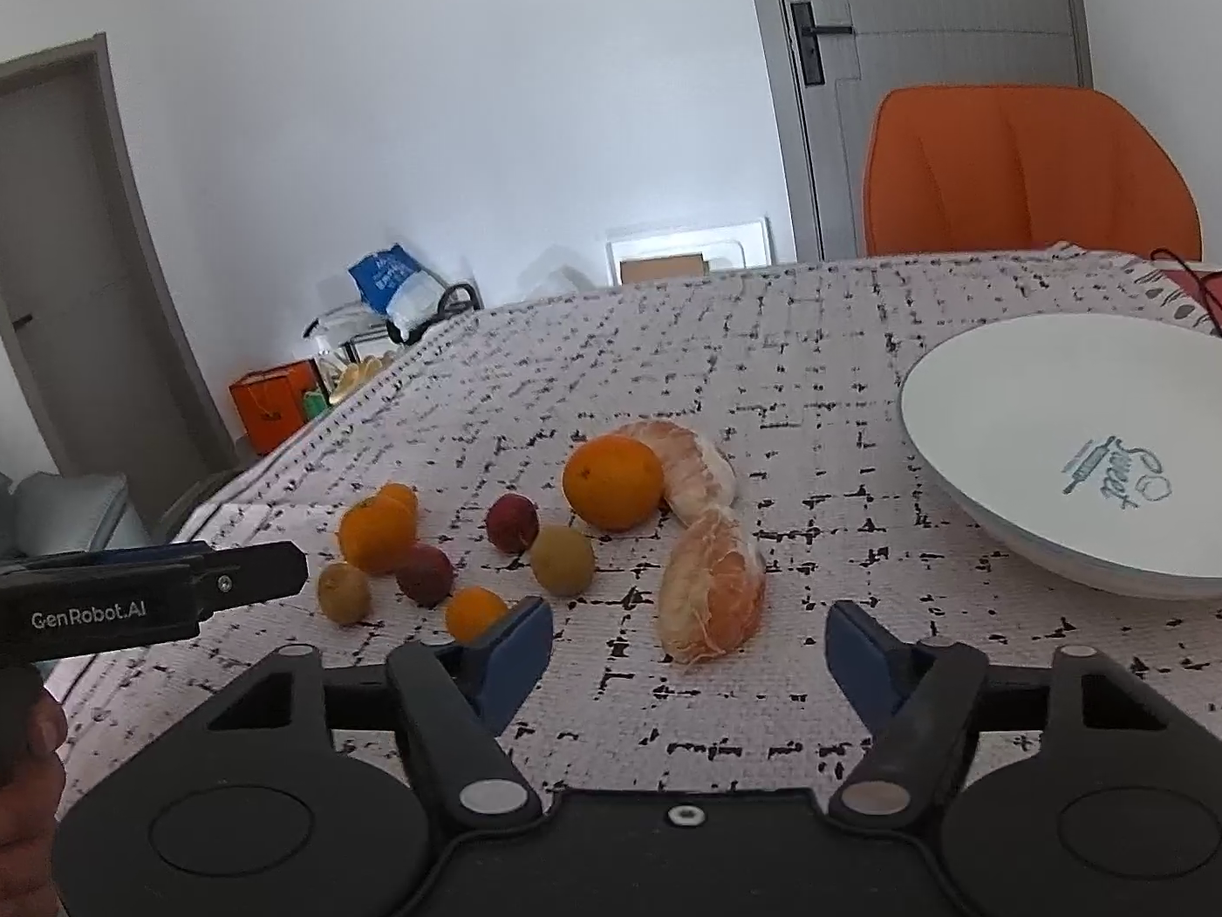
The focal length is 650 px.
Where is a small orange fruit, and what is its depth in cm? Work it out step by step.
Location: (612, 478)
Edge pixels: (570, 504), (659, 460)
Size in the image = √((659 − 570)² + (504 − 460)²) = 99 px
Physical size ≈ 4.2 cm
Depth = focal length × physical size ÷ size in the image = 650 × 4.2 ÷ 99 = 27.6 cm
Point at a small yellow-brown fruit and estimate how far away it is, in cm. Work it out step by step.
Location: (563, 557)
Edge pixels: (533, 545), (592, 578)
Size in the image = √((592 − 533)² + (578 − 545)²) = 68 px
Physical size ≈ 2.6 cm
Depth = focal length × physical size ÷ size in the image = 650 × 2.6 ÷ 68 = 24.9 cm
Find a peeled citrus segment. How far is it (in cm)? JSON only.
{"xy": [713, 577], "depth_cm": 21.7}
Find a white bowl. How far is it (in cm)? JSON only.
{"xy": [1145, 458], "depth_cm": 23.8}
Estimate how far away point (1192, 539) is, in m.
0.192
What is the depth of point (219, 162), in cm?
182.0
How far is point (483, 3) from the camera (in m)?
1.469
